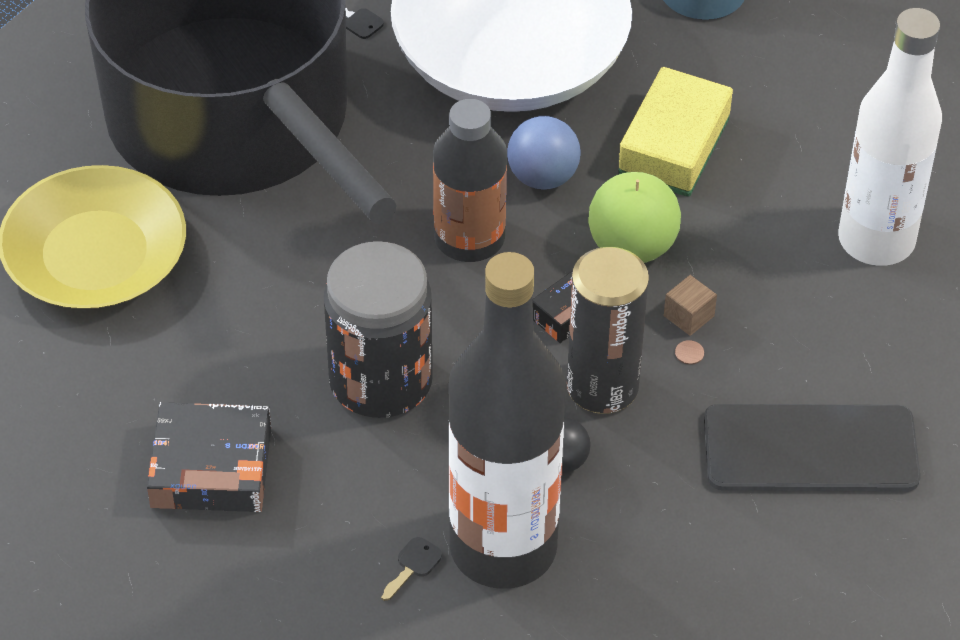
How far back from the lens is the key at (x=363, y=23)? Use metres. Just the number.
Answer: 2.15
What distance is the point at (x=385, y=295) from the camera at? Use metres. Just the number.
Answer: 1.82
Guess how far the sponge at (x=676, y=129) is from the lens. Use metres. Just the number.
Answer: 2.04
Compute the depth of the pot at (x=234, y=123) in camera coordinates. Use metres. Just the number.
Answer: 1.97
